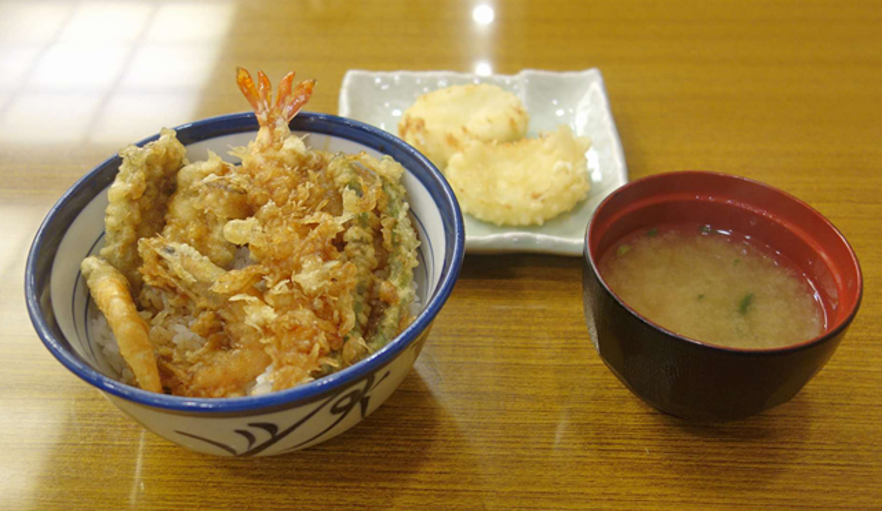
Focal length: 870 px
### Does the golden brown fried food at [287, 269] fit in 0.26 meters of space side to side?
yes

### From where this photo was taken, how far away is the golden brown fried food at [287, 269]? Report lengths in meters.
Estimated at 0.323 meters.

